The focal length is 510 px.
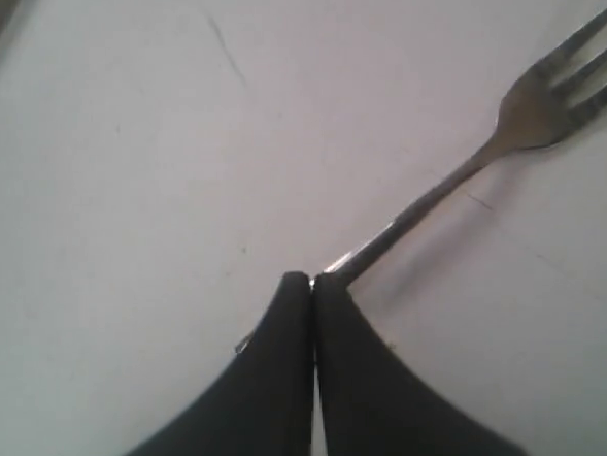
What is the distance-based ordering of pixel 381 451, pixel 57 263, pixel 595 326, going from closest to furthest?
pixel 381 451 < pixel 595 326 < pixel 57 263

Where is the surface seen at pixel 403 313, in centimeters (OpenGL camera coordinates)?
(3.2, -2.7, -16.3)

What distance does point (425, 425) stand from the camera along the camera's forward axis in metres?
0.071

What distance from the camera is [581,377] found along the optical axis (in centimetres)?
15.1

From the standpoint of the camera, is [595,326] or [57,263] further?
[57,263]

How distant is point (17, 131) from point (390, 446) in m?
0.194

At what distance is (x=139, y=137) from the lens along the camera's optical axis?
0.621ft

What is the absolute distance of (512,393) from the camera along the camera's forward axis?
6.06 inches

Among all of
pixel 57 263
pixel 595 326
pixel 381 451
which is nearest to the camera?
pixel 381 451

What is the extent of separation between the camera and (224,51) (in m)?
0.188

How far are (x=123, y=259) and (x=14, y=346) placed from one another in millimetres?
50

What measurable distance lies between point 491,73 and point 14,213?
18.0cm

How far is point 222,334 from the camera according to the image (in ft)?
0.567

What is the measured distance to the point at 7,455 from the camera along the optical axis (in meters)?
0.180

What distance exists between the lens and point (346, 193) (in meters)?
0.172

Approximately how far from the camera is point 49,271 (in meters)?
0.188

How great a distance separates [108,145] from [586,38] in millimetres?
169

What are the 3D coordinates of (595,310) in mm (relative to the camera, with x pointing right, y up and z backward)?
(86, -24, -153)

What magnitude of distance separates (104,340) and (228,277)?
49 millimetres

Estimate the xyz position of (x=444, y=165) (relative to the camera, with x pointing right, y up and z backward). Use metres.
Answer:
(0.047, 0.021, -0.168)

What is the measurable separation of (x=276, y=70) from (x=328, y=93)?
0.021 m

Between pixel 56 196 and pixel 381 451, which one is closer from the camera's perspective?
pixel 381 451
